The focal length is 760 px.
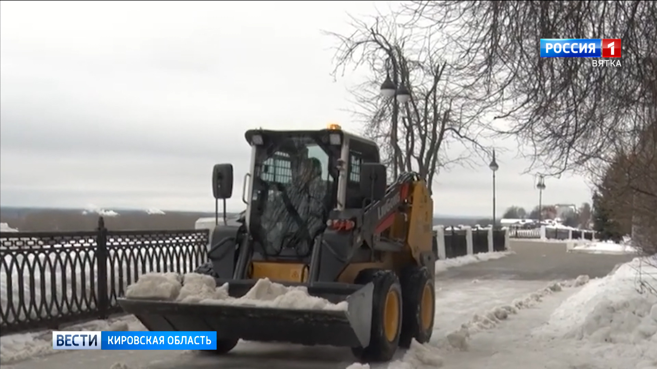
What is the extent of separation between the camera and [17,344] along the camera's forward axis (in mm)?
9477

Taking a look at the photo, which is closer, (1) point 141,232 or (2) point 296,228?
(2) point 296,228

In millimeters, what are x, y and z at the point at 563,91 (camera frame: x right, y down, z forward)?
(2988, -1190, 9641)

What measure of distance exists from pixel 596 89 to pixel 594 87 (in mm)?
46

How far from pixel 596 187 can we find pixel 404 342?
6032mm

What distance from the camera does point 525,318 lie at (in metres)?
12.6

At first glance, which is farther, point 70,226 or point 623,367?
point 70,226

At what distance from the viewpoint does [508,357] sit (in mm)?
8859

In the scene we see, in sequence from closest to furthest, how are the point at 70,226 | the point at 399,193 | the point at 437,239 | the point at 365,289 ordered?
1. the point at 365,289
2. the point at 399,193
3. the point at 70,226
4. the point at 437,239

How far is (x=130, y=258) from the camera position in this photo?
12234 mm

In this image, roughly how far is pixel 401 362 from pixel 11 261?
5.22 meters

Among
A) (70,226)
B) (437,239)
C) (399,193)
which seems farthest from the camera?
(437,239)

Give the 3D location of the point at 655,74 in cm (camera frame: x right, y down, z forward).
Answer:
(389, -130, 901)

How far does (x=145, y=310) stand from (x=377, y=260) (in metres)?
2.91

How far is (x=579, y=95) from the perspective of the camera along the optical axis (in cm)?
967

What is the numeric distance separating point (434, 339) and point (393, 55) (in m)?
11.8

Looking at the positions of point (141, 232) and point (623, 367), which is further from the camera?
point (141, 232)

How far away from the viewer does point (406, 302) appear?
377 inches

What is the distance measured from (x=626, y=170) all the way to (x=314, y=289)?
4.85m

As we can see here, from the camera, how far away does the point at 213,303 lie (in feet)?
25.0

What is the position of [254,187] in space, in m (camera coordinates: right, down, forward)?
(-0.89, 0.03, 9.20)

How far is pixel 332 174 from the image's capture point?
898cm

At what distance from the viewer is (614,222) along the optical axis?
20.3 m
